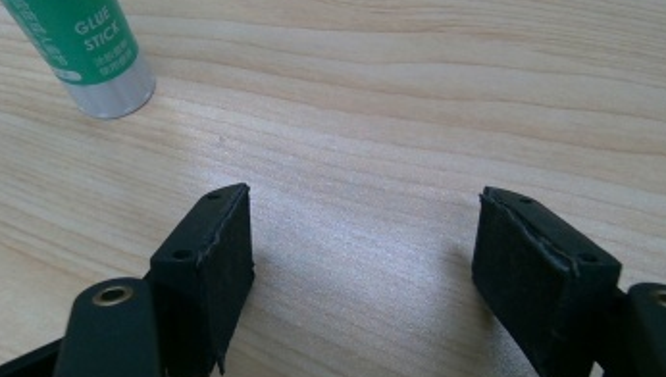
**Question:** For the point at (237, 29) and the point at (110, 179), which is farther from the camera?
**Answer:** The point at (237, 29)

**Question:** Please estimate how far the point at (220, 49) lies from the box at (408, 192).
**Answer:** Can't see any box

**Question:** Find the glue stick. Give the pixel, then the depth in inches.
**Answer:** (76, 35), 4.3 inches

**Question:** Give the depth of the point at (10, 164) relative to the camera.
**Answer:** 4.8 inches

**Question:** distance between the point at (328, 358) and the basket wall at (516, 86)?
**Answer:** No basket wall in this image

